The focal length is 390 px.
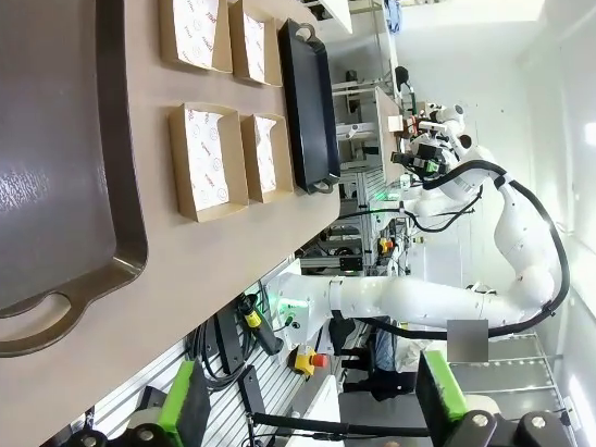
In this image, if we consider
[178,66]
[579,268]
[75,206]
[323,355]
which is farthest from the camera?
[579,268]

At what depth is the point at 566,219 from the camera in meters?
3.506

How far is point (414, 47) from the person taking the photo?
4.266m

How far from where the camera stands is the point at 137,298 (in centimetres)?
38.8

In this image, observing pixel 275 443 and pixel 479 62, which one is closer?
pixel 275 443

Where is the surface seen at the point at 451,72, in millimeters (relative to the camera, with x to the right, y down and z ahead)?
(1866, -1868, 4335)

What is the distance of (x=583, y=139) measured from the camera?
113.45 inches

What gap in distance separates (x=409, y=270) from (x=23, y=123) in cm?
277.9

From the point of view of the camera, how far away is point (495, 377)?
4065 mm

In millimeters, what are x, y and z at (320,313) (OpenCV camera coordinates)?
(59, 243, 1042)

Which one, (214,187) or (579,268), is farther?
(579,268)

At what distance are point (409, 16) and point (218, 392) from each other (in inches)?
177.30

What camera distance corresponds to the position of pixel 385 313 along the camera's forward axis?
967mm

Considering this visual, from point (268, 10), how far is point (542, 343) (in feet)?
16.891

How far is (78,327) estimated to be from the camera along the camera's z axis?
31.1 cm

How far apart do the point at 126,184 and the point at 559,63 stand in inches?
168.00

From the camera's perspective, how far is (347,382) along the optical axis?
345.5 centimetres

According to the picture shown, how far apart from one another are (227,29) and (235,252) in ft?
1.117

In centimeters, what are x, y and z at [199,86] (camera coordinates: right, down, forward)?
(-13.6, -18.8, 50.8)

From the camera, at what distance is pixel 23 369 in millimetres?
247

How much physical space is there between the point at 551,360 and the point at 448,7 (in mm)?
4340

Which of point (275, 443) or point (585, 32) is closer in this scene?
point (275, 443)

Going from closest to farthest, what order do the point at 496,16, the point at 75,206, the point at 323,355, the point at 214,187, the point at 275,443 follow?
the point at 75,206 < the point at 214,187 < the point at 275,443 < the point at 323,355 < the point at 496,16
